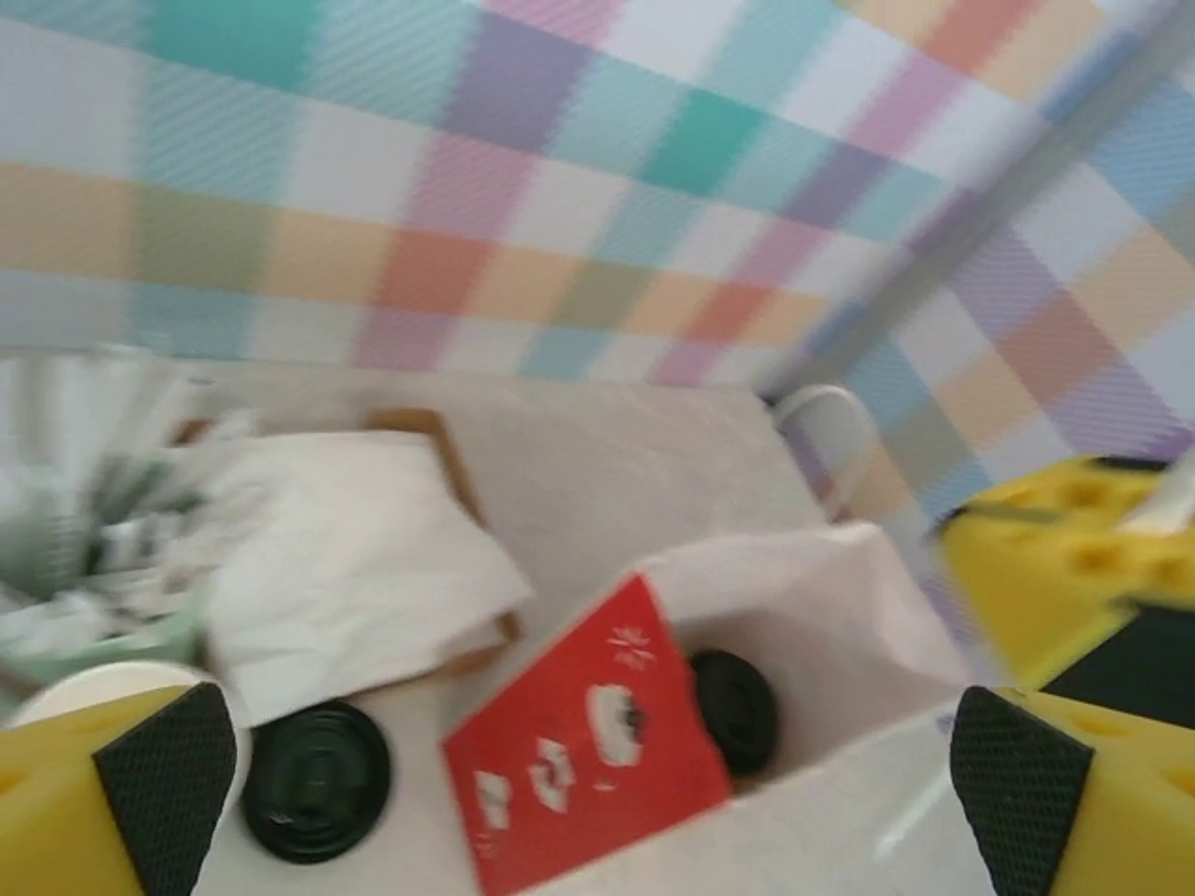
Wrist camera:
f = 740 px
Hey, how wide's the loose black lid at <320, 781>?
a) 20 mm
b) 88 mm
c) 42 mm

b

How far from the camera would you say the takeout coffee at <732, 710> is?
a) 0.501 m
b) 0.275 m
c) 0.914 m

a

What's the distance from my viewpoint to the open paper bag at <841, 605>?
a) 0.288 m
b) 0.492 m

b

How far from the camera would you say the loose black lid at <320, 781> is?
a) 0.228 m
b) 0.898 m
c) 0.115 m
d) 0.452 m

d

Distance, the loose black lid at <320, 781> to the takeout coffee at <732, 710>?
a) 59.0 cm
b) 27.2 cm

b

